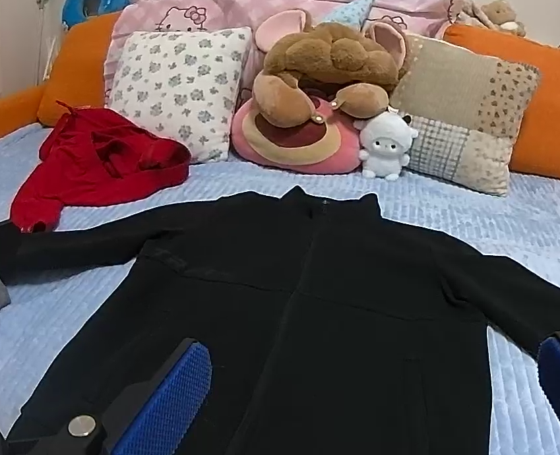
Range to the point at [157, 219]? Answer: 693 mm
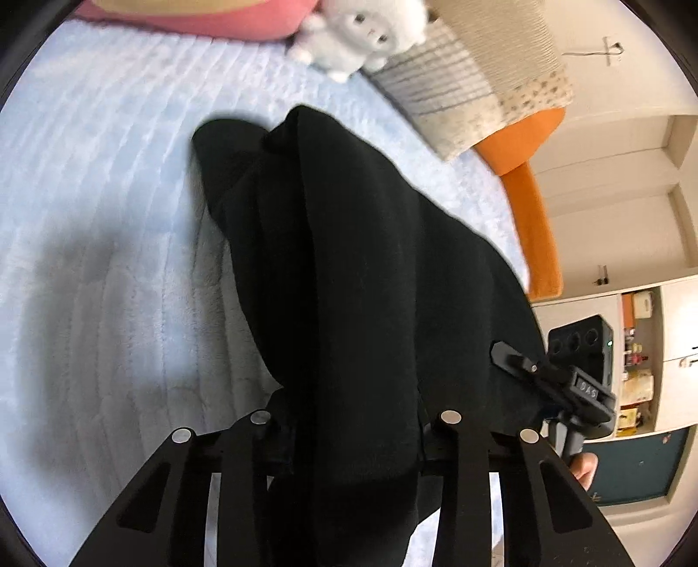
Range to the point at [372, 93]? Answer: 311 mm
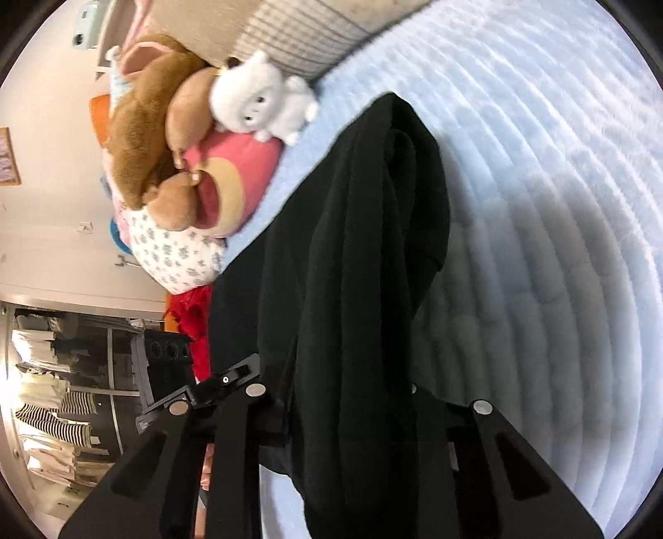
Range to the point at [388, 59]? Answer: 212 mm
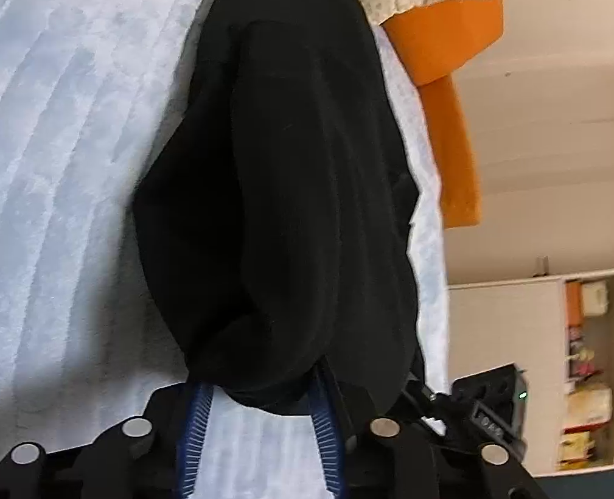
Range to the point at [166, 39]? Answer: 156 mm
